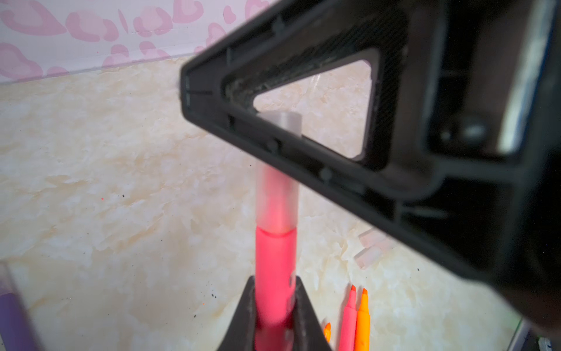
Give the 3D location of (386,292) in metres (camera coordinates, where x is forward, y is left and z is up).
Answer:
(0.264, -0.153, -0.147)

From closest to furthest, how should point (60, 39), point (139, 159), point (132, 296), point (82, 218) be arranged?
point (132, 296) → point (82, 218) → point (139, 159) → point (60, 39)

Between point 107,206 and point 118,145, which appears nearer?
point 107,206

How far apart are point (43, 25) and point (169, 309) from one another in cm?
48.8

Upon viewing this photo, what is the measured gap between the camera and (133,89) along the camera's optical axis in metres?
0.378

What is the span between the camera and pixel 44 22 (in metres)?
0.335

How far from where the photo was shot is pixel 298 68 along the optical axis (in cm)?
6.9

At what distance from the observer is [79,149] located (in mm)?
296

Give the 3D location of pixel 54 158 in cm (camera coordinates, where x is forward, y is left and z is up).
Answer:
(28.3, 31.6, 2.3)

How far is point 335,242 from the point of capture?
0.944 ft

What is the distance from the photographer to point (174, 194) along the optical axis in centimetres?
28.5

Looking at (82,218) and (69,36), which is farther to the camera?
(69,36)

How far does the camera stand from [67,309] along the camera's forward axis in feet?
0.663

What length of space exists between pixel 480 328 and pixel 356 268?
0.173 meters

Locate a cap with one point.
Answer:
[276, 197]

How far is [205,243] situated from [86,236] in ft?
0.463

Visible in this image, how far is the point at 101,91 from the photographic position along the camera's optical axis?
36.2 centimetres

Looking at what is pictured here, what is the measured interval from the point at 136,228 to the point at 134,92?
0.848 ft
